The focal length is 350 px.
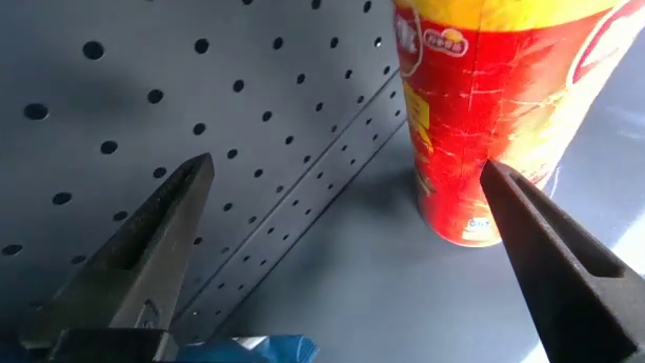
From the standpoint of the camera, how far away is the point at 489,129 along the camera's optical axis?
0.390 feet

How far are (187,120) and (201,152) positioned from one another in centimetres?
1.7

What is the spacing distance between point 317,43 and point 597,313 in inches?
5.46

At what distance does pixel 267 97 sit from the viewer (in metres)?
0.158

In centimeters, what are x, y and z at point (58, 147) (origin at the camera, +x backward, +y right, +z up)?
(-11.0, -8.5, 1.1)

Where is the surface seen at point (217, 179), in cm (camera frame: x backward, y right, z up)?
(-16.8, -5.1, 0.1)

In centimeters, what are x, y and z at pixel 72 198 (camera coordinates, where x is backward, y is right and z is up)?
(-12.4, -9.1, -0.6)

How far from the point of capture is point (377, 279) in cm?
23.4

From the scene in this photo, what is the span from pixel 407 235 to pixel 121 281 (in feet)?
0.635

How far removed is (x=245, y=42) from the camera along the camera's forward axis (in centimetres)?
13.5

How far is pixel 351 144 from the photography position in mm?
233

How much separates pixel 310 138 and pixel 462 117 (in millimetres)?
96

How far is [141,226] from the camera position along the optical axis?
0.090 metres

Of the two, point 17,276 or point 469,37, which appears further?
point 17,276

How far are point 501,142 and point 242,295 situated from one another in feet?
0.664

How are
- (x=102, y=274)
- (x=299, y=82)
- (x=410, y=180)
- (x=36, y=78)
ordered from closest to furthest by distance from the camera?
(x=102, y=274) → (x=36, y=78) → (x=299, y=82) → (x=410, y=180)

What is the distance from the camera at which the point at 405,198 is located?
0.808 ft

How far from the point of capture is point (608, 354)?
68mm

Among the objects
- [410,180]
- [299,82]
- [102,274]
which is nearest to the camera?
[102,274]

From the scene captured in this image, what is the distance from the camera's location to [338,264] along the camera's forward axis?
24.6 centimetres

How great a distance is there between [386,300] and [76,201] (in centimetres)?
18.2

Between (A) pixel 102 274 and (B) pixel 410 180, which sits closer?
(A) pixel 102 274
